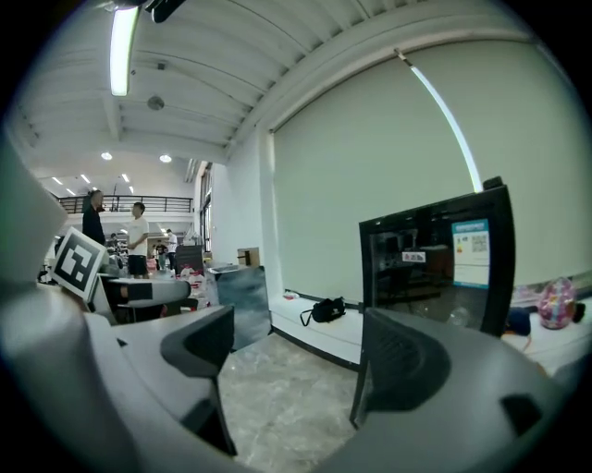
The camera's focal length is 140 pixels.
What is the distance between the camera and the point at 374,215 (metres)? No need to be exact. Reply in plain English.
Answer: The range from the camera to the point at 374,215 is 0.9 metres.
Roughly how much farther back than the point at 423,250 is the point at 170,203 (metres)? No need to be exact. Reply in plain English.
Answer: Taking the point at 423,250 as the reference, the point at 170,203 is farther away by 4.9 metres.
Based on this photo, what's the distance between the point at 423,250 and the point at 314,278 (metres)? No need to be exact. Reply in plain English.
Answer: The point at 423,250 and the point at 314,278 are 1.1 metres apart.
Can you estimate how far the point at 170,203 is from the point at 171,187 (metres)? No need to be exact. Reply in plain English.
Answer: The distance separating the point at 171,187 and the point at 170,203 is roughly 0.8 metres.
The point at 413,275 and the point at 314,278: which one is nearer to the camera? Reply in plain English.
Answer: Between the point at 314,278 and the point at 413,275, the nearer to the camera turns out to be the point at 413,275.
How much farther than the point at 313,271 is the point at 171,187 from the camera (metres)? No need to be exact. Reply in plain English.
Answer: The point at 171,187 sits deeper in the scene than the point at 313,271, by 3.8 metres.
